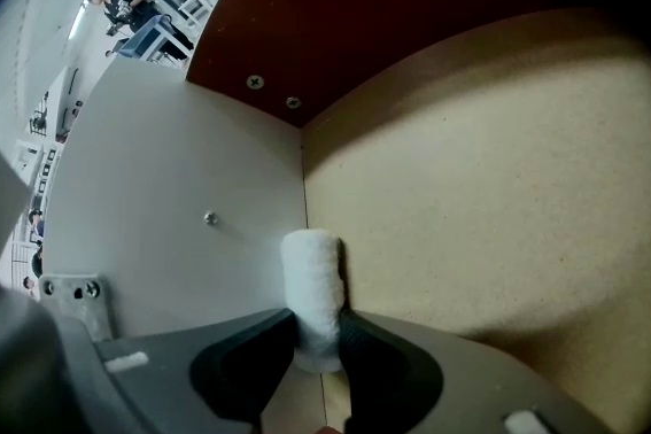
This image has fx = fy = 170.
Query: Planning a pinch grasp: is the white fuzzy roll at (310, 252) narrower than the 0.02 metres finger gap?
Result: no
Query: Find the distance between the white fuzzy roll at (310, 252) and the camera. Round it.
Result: Roughly 10 centimetres from the viewpoint.
